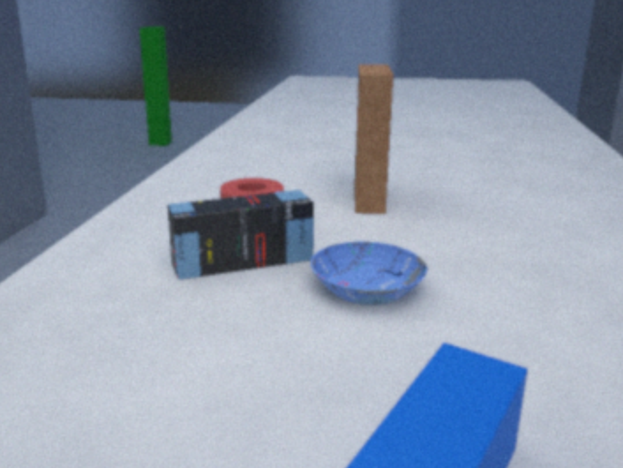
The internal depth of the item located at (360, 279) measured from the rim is 0.016 m.
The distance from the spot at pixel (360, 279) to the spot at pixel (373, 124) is 0.186 m.
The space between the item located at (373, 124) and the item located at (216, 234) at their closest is 0.103 m.
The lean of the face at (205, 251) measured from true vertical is 0 deg.
